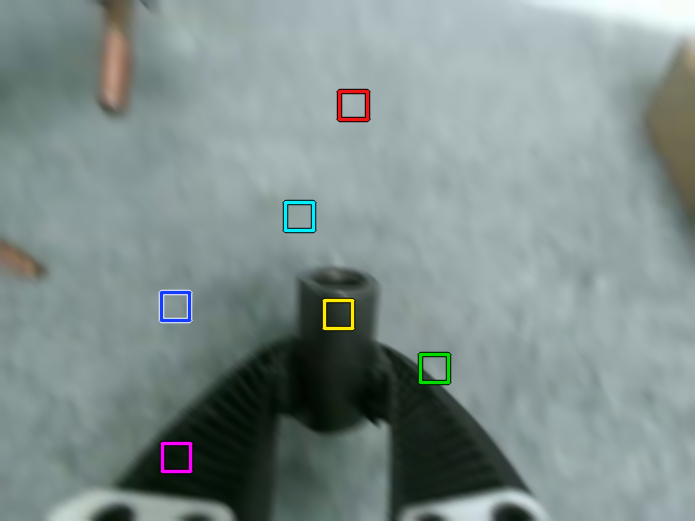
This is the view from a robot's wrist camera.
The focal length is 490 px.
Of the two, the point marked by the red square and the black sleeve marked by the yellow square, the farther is the point marked by the red square.
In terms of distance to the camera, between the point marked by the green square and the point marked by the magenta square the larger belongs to the point marked by the green square.
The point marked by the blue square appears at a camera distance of 23.6 cm.
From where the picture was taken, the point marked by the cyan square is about 26.7 cm away.
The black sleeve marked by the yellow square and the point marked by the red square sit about 23.9 cm from each other.
